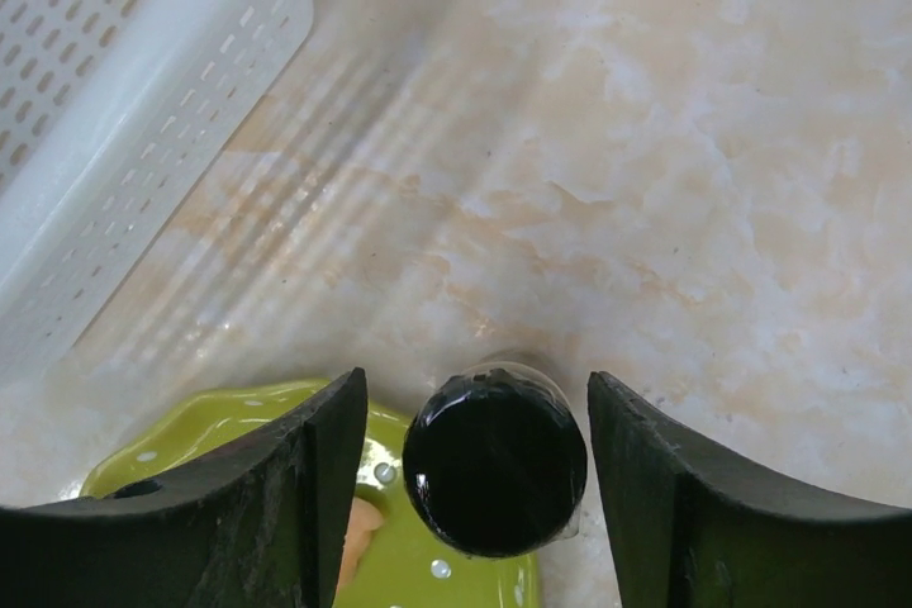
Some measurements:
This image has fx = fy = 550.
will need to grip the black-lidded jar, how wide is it about 0.039 m
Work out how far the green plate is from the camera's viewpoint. about 0.217 m
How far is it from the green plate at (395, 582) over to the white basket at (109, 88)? about 0.191 m
